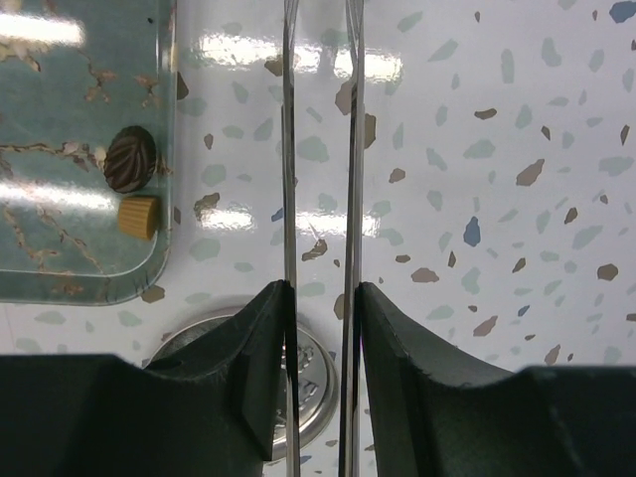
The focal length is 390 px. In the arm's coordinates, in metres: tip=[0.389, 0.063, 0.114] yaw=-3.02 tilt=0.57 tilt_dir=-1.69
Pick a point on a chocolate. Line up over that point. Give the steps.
Chocolate: pixel (131, 156)
Going straight down, the gripper lands at: (299, 221)
Gap right in the picture: about -0.086 m
Gap up in the picture: about 0.044 m
Picture right, in the arm's axes = (cos(yaw), sin(yaw)) = (cos(-3.02), sin(-3.02)) = (-0.993, -0.121)
Picture up, in the arm's axes = (-sin(yaw), cos(yaw)) = (0.121, -0.993)
Move = gap right * picture right + gap up * picture up = -0.086 * (-0.993, -0.121) + 0.044 * (0.121, -0.993) = (0.091, -0.033) m
Target = tip + move = (0.389, 0.063) + (0.091, -0.033) = (0.480, 0.030) m
Length of the move = sqrt(0.091^2 + (-0.033)^2) = 0.097 m
Already lined up (within 0.02 m)? 0.097 >= 0.02, so no
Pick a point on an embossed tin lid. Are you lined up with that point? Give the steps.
Embossed tin lid: pixel (316, 367)
Going straight down, the gripper lands at: (299, 221)
Gap right in the picture: about 0.010 m
Gap up in the picture: about -0.114 m
Picture right, in the arm's axes = (cos(yaw), sin(yaw)) = (cos(-3.02), sin(-3.02)) = (-0.993, -0.121)
Picture up, in the arm's axes = (-sin(yaw), cos(yaw)) = (0.121, -0.993)
Move = gap right * picture right + gap up * picture up = 0.010 * (-0.993, -0.121) + (-0.114) * (0.121, -0.993) = (-0.024, 0.112) m
Target = tip + move = (0.389, 0.063) + (-0.024, 0.112) = (0.365, 0.175) m
Length of the move = sqrt((-0.024)^2 + 0.112^2) = 0.115 m
Lined up (within 0.02 m)? 0.115 >= 0.02, so no
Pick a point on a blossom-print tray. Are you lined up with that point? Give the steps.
Blossom-print tray: pixel (86, 72)
Going straight down, the gripper lands at: (299, 221)
Gap right in the picture: about -0.106 m
Gap up in the picture: about 0.084 m
Picture right, in the arm's axes = (cos(yaw), sin(yaw)) = (cos(-3.02), sin(-3.02)) = (-0.993, -0.121)
Picture up, in the arm's axes = (-sin(yaw), cos(yaw)) = (0.121, -0.993)
Move = gap right * picture right + gap up * picture up = -0.106 * (-0.993, -0.121) + 0.084 * (0.121, -0.993) = (0.115, -0.071) m
Target = tip + move = (0.389, 0.063) + (0.115, -0.071) = (0.504, -0.008) m
Length of the move = sqrt(0.115^2 + (-0.071)^2) = 0.135 m
Lined up (within 0.02 m)? 0.135 >= 0.02, so no
